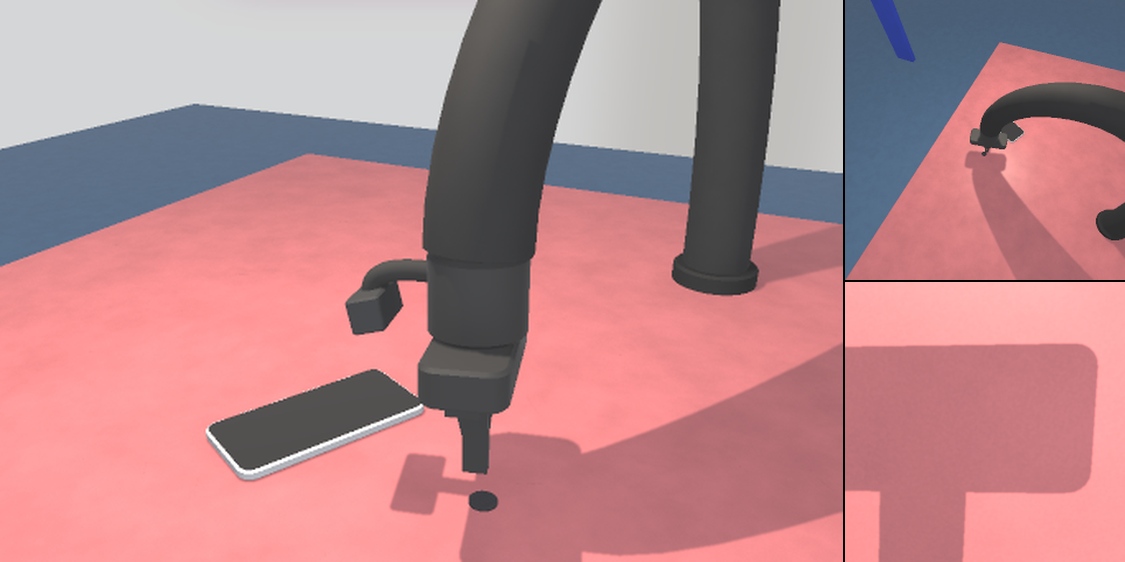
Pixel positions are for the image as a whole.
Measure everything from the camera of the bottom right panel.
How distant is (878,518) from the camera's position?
12.2cm

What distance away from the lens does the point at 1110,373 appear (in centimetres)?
11.7

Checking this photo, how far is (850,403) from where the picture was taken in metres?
0.117

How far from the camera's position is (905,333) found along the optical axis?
0.114 metres

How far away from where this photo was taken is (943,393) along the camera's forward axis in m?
0.117
